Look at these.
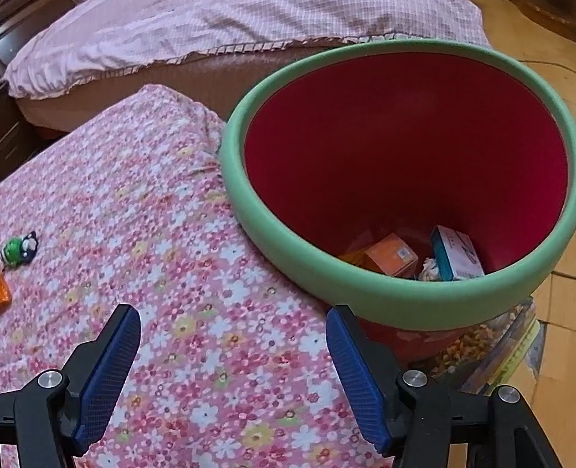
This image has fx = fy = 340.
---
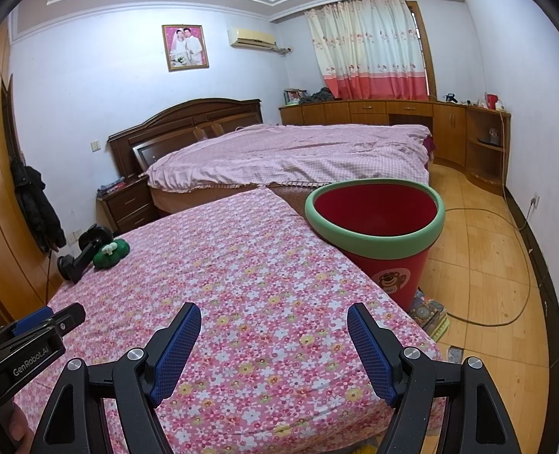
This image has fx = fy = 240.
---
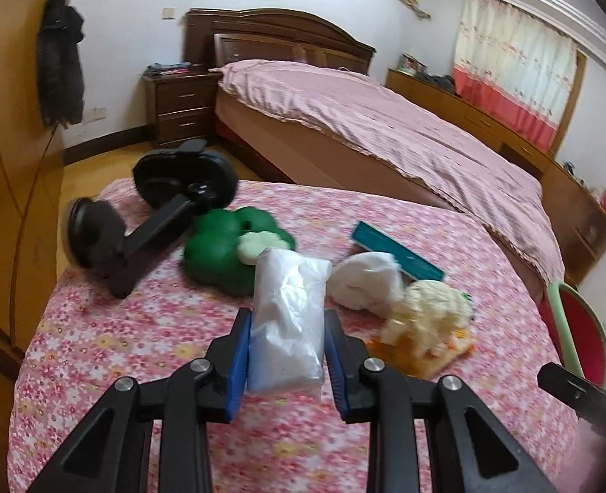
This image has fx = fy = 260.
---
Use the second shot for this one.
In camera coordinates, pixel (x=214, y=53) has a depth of two hundred twenty-eight centimetres.
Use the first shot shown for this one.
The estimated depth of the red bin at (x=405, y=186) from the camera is thirty-five centimetres.
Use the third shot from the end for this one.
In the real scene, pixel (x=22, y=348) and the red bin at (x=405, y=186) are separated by thirty-eight centimetres, point to point.
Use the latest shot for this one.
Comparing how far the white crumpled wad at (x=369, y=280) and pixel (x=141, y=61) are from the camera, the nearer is the white crumpled wad at (x=369, y=280).
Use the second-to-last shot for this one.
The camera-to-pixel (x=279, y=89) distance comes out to three hundred thirty-three centimetres.
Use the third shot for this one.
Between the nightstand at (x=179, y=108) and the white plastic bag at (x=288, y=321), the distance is one hundred sixty-one centimetres.
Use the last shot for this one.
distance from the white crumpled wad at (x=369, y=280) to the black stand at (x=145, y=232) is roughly seventeen centimetres
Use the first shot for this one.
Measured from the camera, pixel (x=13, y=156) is one hundred thirty-one centimetres away.
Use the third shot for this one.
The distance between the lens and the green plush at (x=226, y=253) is nineteen centimetres.
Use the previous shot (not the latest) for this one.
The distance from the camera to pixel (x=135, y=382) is five centimetres.
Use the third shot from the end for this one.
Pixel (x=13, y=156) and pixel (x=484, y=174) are one hundred ninety-two centimetres apart.
